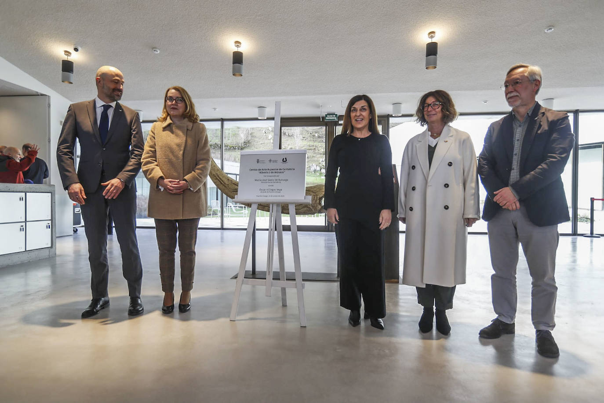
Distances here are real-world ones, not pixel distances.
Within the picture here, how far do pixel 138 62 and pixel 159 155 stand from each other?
12.9 ft

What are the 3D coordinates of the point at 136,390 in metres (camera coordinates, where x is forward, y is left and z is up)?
(1.47, 0.71, -0.81)

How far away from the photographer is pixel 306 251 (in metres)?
5.51

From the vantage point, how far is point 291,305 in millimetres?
2729

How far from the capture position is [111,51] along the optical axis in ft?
17.2

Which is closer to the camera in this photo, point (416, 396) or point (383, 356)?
point (416, 396)

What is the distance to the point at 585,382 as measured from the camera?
5.10 ft

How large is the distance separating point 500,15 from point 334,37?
6.68 ft

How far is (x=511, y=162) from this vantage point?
2033 millimetres

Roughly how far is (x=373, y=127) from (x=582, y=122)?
8.90 m

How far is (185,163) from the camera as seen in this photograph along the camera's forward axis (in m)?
2.43

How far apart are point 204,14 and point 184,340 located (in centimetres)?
395

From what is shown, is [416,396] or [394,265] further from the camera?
[394,265]

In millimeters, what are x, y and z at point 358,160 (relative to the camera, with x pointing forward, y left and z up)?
(2164, -354, 259)

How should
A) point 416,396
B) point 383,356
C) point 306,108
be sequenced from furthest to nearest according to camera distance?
point 306,108
point 383,356
point 416,396

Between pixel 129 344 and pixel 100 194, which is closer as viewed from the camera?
pixel 129 344

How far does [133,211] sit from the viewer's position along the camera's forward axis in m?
2.48

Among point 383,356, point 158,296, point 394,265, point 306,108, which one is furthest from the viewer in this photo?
point 306,108

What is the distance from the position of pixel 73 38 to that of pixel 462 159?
5.55m

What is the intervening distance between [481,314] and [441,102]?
157cm

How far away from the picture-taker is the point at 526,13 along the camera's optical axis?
409 centimetres

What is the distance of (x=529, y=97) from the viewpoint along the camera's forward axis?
6.42 ft

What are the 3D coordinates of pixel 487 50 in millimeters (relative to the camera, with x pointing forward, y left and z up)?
(4918, -2665, 2160)
